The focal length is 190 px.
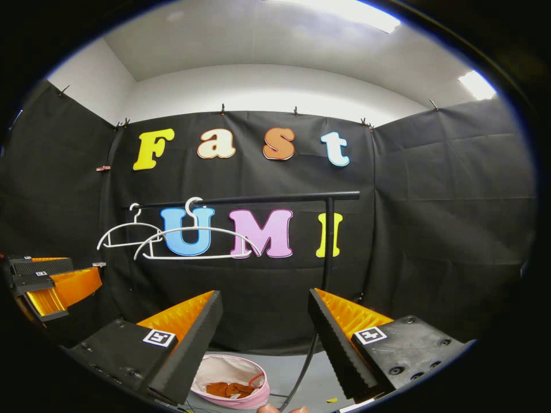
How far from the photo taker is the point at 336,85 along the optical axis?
5.532 feet

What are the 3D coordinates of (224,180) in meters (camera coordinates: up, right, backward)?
(0.175, -0.305, -1.057)

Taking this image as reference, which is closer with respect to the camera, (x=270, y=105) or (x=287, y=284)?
(x=287, y=284)

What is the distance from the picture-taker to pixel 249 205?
1036mm

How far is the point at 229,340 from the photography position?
2.970 feet

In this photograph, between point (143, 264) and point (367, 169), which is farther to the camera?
point (367, 169)

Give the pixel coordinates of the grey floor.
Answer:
(293,374)

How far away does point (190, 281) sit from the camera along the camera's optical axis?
0.930m

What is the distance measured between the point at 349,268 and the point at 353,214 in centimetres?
39.8

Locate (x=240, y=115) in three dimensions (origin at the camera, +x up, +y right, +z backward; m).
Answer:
(0.741, -0.240, -1.149)

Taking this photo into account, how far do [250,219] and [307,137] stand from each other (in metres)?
0.747

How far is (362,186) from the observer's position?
1153 millimetres

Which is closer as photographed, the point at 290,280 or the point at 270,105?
the point at 290,280

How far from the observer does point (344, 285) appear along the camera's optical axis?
3.463 ft

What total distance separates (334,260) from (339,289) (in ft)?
0.827

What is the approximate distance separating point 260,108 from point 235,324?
1.776 metres

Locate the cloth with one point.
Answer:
(230,390)

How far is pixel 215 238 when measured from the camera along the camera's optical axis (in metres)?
0.971

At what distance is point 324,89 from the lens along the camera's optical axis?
5.359 ft
